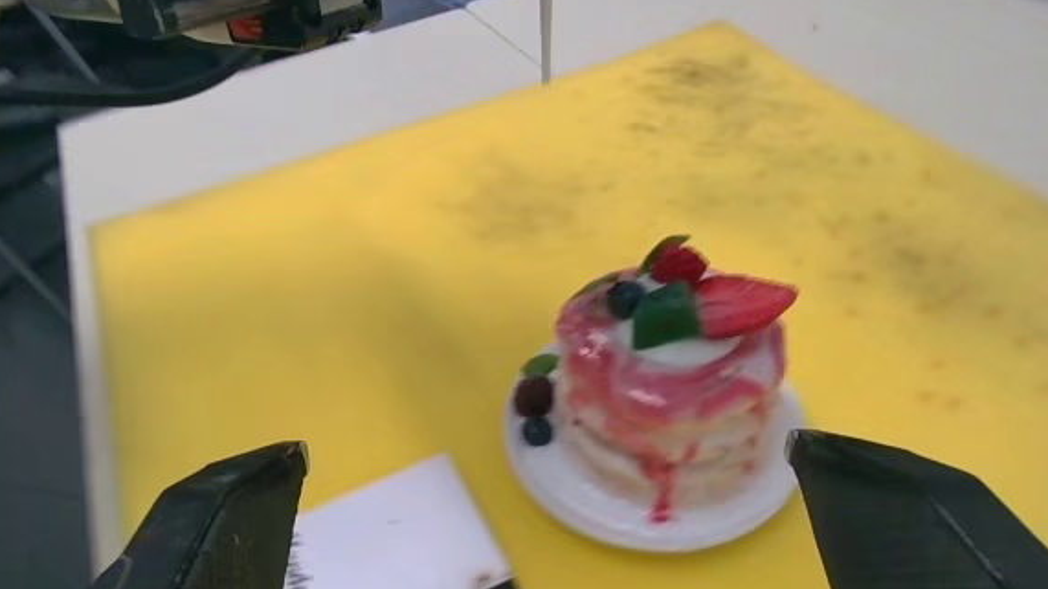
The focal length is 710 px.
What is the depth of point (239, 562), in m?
0.08
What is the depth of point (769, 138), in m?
0.47
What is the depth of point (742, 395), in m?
0.23
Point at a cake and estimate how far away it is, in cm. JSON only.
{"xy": [659, 397], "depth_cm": 23.2}
